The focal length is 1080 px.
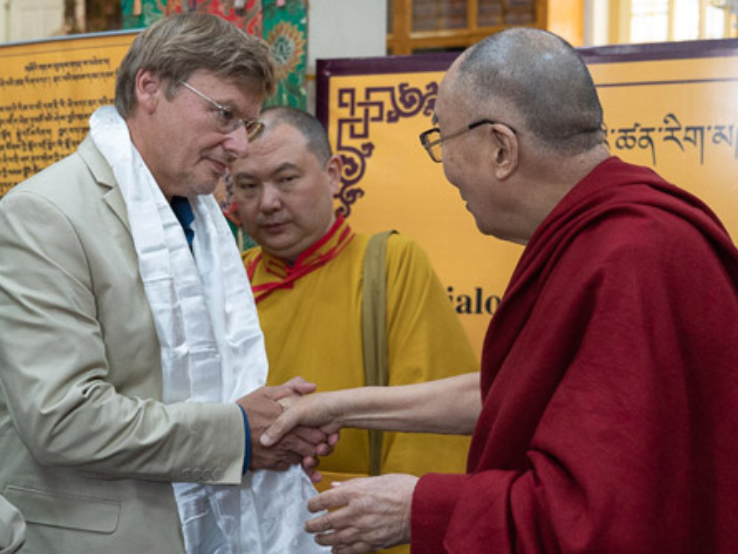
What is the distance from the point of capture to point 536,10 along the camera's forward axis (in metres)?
10.0

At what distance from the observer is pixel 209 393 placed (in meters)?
2.30

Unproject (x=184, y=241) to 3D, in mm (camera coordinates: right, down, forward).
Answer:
(-395, -76, 2318)

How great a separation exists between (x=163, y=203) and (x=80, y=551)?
73 cm

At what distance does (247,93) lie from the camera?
2370 millimetres

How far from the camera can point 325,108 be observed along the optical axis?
155 inches

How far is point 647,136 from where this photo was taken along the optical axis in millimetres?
3668

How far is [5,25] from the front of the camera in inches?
447

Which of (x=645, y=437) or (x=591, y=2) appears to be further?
(x=591, y=2)

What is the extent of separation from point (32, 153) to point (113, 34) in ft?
1.96

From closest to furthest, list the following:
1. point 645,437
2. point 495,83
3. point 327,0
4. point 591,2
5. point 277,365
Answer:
point 645,437 < point 495,83 < point 277,365 < point 327,0 < point 591,2

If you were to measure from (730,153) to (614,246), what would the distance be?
2.08 metres

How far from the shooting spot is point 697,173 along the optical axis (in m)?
3.63

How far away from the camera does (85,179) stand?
2211 mm

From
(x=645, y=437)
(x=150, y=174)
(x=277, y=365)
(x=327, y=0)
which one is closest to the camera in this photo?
(x=645, y=437)

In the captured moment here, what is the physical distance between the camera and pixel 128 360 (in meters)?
2.15

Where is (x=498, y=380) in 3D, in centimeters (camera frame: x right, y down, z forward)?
(22, 18, 187)

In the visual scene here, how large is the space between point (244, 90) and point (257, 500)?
2.96 ft

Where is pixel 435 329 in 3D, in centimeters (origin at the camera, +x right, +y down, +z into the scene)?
(19, 15, 305)

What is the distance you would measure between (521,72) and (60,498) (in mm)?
1185

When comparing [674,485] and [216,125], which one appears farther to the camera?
[216,125]

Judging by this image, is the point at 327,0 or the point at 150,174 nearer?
the point at 150,174

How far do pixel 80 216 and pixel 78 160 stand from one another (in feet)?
0.59
